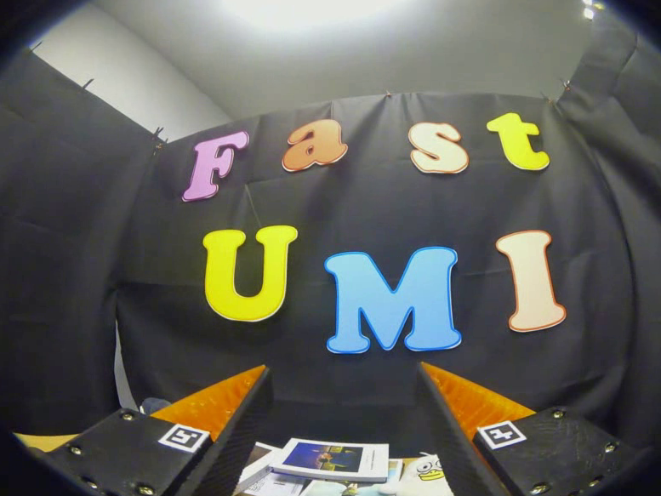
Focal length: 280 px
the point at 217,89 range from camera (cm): 234.2
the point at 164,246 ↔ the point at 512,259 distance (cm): 125.5
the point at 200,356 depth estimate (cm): 81.4
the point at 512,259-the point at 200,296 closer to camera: point at 512,259
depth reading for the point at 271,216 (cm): 91.8
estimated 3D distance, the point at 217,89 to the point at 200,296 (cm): 268.6
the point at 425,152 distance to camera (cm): 83.8
